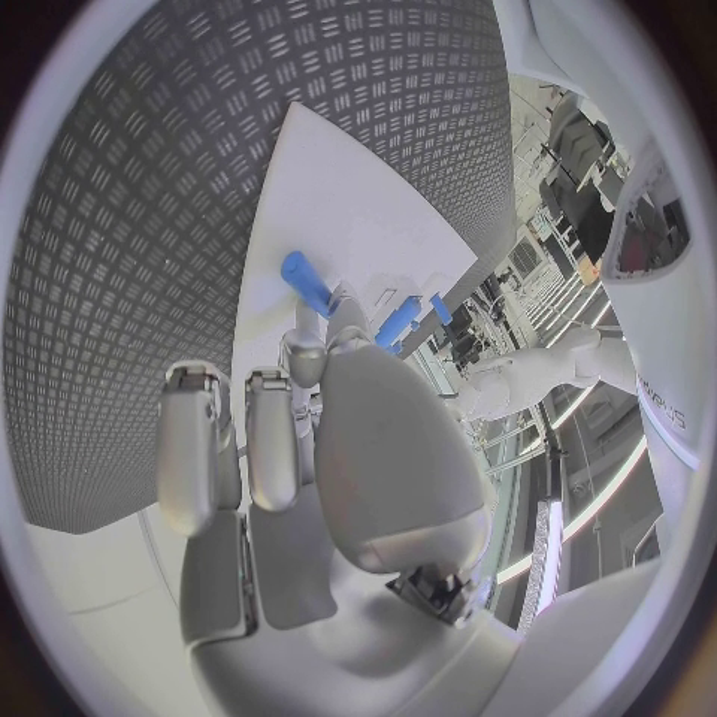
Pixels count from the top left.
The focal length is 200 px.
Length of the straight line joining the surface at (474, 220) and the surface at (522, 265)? ~2611 millimetres.
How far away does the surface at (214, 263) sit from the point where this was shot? ~76 millimetres.
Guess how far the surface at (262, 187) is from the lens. ~65 millimetres.
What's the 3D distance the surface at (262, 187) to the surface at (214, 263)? ~35 millimetres.
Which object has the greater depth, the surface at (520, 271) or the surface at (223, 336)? The surface at (520, 271).
